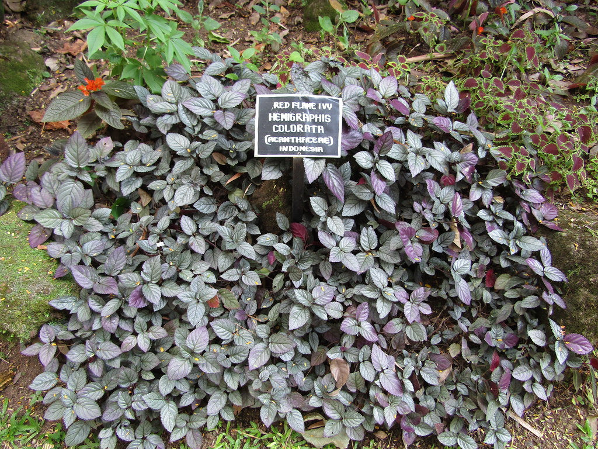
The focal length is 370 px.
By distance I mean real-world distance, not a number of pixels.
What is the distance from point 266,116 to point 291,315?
1059mm

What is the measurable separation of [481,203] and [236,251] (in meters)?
1.52

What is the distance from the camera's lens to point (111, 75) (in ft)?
8.11

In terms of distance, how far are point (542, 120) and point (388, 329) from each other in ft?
5.43

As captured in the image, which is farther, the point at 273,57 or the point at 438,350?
the point at 273,57

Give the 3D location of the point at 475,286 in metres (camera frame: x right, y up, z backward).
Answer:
(1.05, -0.37, -2.20)

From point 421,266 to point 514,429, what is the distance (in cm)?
106

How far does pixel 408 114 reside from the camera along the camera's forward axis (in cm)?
223

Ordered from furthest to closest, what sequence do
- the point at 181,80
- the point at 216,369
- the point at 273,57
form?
1. the point at 273,57
2. the point at 181,80
3. the point at 216,369

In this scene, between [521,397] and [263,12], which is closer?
[521,397]

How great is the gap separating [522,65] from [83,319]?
333 cm

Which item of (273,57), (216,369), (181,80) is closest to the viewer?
(216,369)

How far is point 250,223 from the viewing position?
2.30 meters

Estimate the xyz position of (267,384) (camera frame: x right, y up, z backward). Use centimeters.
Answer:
(-17, -87, -202)

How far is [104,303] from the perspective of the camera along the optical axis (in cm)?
203

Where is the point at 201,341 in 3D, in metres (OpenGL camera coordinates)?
(-0.51, -0.61, -1.94)

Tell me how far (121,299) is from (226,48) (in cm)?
231

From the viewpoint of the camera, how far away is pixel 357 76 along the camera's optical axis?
2.34 metres

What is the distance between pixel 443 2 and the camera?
3.23 meters

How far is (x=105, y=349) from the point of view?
1945 millimetres

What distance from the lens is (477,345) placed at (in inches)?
88.7

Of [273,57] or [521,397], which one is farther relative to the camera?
[273,57]

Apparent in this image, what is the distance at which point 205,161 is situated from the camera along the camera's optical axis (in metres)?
2.25
